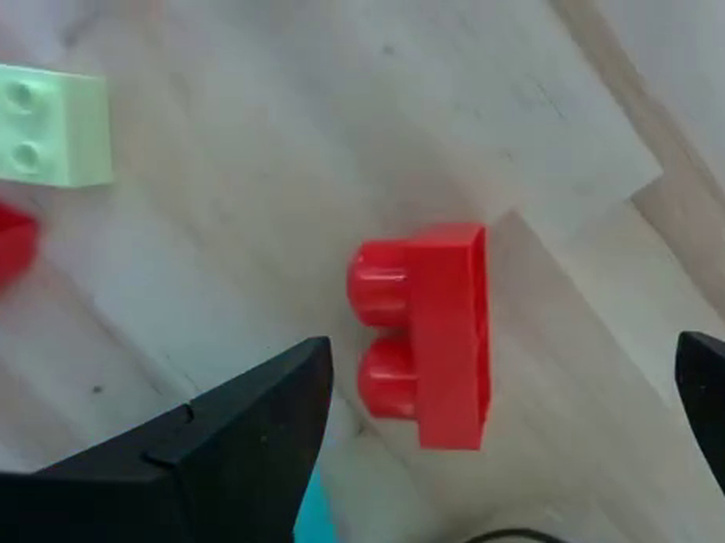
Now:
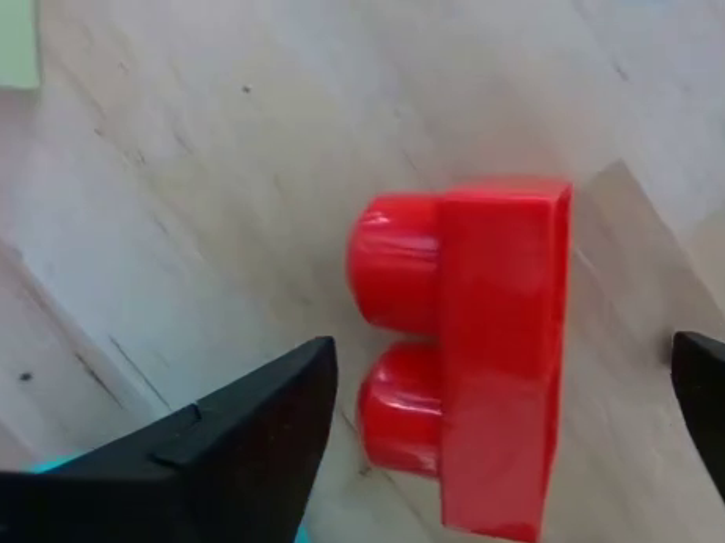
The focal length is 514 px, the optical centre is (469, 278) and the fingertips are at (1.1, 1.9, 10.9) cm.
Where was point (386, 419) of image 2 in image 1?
[377, 387]
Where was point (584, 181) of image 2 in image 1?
[492, 221]
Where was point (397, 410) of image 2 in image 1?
[385, 379]
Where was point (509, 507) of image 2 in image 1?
[460, 433]
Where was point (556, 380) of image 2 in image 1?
[484, 355]
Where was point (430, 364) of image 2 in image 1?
[406, 347]
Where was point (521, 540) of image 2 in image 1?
[469, 454]
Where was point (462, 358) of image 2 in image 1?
[425, 342]
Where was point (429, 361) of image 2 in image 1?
[403, 348]
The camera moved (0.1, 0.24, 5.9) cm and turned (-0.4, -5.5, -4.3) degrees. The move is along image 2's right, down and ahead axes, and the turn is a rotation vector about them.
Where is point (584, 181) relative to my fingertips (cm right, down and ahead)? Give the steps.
Same point in image 1: (492, 221)
Lens distortion: small
Without the rotation = (492, 221) rotated by (0.4, 5.5, 4.3) degrees = (546, 221)
Parallax in y = 221 - 181 = 40 px
Pixels from centre = 221 - 278 = -57 px
Depth = (focal length * move down - pixels from centre * move ahead) / parallax = (514 * 0.24 - (-57) * 5.9) / 40 = (123.36 - (-336.3)) / 40 = 459.66 / 40 = 11.5 cm
Right of the camera = (x - centre x) * depth / focal length = (584 - 469) * 11.5 / 514 = 2.6 cm
Down from the camera = (y - centre y) * depth / focal length = (181 - 278) * 11.5 / 514 = -2.2 cm
From the fingertips = (right, down, depth) - fingertips = (2.6, -2.2, 11.5) - (1.1, 1.9, 10.9) = (1.5, -4.1, 0.6) cm
Would closing now pinch that exact spot? no
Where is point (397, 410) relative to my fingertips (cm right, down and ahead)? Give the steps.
Same point in image 1: (385, 379)
Lens distortion: small
Without the rotation = (385, 379) rotated by (0.4, 5.5, 4.3) degrees = (428, 369)
Parallax in y = 369 - 410 = -41 px
Pixels from centre = 369 - 278 = 91 px
Depth = (focal length * move down - pixels from centre * move ahead) / parallax = (514 * 0.24 - 91 * 5.9) / (-41) = (123.36 - 536.9) / (-41) = -413.54 / (-41) = 10.1 cm
Right of the camera = (x - centre x) * depth / focal length = (397 - 469) * 10.1 / 514 = -1.4 cm
Down from the camera = (y - centre y) * depth / focal length = (410 - 278) * 10.1 / 514 = 2.6 cm
From the fingertips = (right, down, depth) - fingertips = (-1.4, 2.6, 10.1) - (1.1, 1.9, 10.9) = (-2.5, 0.7, -0.8) cm
Would closing now pinch that exact spot? maybe
